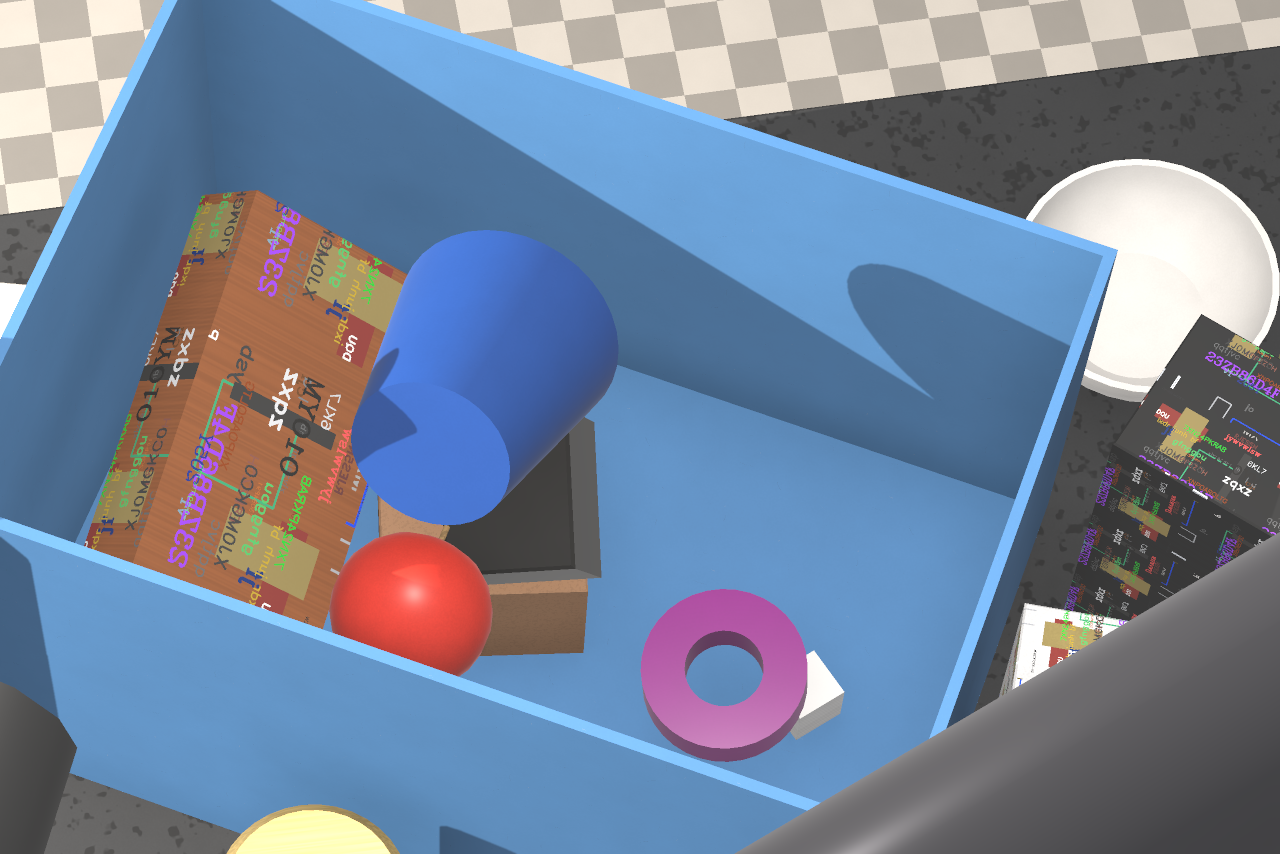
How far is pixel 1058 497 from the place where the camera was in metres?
1.95

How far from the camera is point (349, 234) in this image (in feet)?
6.39

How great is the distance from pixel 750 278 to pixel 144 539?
0.27 meters

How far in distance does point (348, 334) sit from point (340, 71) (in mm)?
107

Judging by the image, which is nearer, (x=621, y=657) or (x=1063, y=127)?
(x=621, y=657)

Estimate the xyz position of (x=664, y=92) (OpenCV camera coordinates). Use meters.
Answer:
(0.016, -0.212, 2.917)

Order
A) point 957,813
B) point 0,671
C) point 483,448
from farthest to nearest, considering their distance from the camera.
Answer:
1. point 0,671
2. point 483,448
3. point 957,813

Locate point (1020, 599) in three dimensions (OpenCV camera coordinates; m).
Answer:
(0.159, 0.072, 1.925)

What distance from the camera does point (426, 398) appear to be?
5.528ft

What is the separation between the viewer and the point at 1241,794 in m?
1.13

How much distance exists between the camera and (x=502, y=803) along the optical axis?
173.6cm

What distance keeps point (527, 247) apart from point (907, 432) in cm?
25.2

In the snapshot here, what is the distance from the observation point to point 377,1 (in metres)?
2.94

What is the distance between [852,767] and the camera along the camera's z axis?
188.4 centimetres

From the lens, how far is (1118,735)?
112.7 cm

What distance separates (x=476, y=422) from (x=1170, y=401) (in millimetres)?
274

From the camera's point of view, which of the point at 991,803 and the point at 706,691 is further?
the point at 706,691

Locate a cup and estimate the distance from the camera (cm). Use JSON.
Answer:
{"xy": [480, 374], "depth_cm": 168.9}
